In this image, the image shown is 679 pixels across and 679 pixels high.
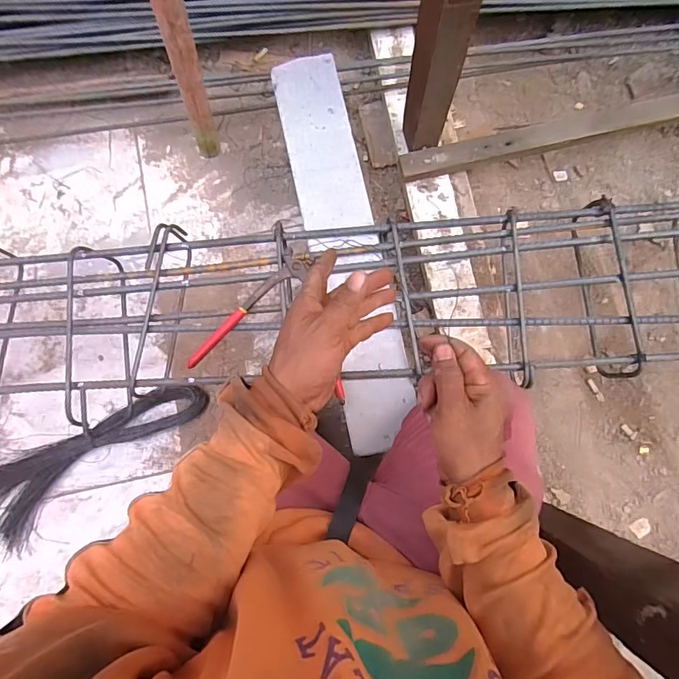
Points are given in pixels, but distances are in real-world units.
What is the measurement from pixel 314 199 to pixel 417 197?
0.244m

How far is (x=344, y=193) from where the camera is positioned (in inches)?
24.99

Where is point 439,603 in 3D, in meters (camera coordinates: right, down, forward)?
(0.080, 0.211, 0.345)

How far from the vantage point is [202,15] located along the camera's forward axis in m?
0.830

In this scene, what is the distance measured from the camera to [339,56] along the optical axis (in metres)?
0.899

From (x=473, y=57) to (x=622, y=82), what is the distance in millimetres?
321

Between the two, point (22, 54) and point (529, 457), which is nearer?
point (529, 457)

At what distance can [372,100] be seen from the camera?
0.887 meters

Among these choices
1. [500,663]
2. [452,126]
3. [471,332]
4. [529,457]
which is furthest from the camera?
[452,126]

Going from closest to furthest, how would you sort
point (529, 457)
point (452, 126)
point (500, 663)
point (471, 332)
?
1. point (500, 663)
2. point (529, 457)
3. point (471, 332)
4. point (452, 126)

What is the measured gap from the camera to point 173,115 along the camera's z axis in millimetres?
916

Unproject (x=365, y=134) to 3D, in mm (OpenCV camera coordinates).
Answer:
(52, -408, 872)

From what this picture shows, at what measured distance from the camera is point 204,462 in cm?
32.7

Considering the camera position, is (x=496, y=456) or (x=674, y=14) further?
(x=674, y=14)

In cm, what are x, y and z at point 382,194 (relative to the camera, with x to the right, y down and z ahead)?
(8.6, -28.6, 86.2)

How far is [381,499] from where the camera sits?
1.576 ft

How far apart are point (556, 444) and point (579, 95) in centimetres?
73.4

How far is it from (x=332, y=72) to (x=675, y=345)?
0.779m

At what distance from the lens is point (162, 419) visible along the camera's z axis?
0.780 meters

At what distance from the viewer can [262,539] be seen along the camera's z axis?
18.03 inches

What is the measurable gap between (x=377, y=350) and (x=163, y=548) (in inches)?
14.37

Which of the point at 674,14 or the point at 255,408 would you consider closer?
the point at 255,408

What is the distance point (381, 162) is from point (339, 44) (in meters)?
0.274
